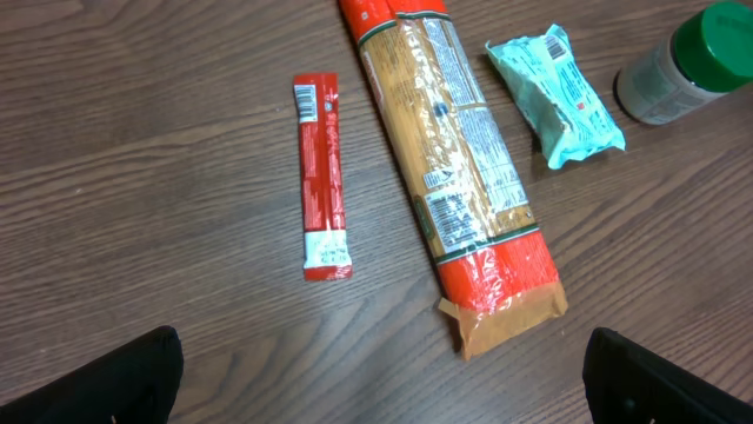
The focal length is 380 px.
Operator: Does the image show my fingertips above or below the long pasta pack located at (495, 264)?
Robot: Below
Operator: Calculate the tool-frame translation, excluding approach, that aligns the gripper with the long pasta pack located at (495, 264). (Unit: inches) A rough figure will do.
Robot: 3 inches to the right / 3 inches down
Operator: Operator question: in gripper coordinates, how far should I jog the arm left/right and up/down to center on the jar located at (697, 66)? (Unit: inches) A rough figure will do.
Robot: 10 inches to the right / 2 inches up
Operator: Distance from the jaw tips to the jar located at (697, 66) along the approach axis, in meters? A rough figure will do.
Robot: 0.24 meters
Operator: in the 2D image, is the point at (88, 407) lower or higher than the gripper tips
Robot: Lower
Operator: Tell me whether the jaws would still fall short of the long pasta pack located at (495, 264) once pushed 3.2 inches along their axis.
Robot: Yes
